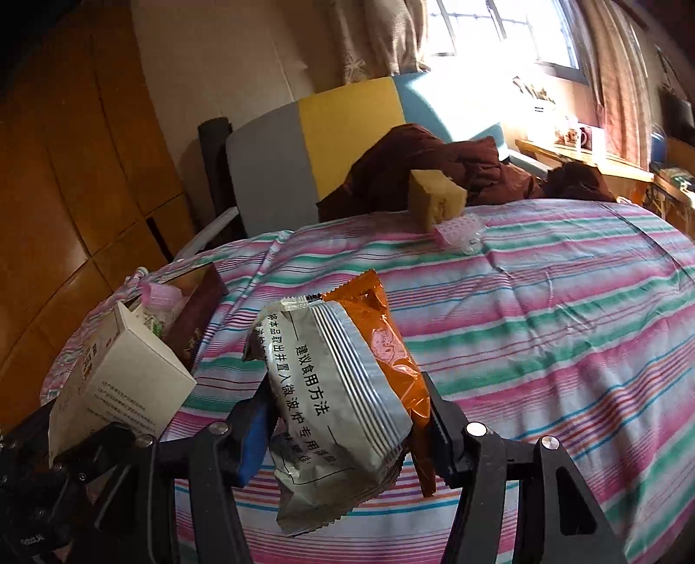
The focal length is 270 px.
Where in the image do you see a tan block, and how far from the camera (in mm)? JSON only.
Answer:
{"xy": [437, 198], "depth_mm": 313}

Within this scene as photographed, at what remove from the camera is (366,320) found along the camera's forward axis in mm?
120

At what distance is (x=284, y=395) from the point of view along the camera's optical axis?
0.286 feet

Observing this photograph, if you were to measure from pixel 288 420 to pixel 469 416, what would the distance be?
12.6cm

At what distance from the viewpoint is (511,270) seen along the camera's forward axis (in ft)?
0.849

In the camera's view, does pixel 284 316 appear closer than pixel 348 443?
No

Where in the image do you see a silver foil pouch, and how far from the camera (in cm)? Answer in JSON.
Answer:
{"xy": [335, 408], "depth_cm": 8.2}

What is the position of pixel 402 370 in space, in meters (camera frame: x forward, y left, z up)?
(0.095, -0.021, -0.024)

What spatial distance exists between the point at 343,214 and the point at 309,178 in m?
0.521

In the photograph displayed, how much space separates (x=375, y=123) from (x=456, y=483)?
1.015 metres

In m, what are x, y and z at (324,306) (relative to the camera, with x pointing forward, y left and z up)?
(0.121, 0.010, -0.001)

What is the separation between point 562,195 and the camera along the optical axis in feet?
1.258

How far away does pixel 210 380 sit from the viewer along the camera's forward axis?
0.224m

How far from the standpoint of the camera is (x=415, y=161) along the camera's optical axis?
0.367 metres

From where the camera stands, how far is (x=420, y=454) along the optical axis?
8.2 cm

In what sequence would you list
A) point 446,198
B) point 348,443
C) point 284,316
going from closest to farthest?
1. point 348,443
2. point 284,316
3. point 446,198

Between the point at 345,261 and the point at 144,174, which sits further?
the point at 144,174

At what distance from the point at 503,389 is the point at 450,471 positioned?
0.413ft

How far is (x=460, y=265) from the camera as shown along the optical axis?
0.289m
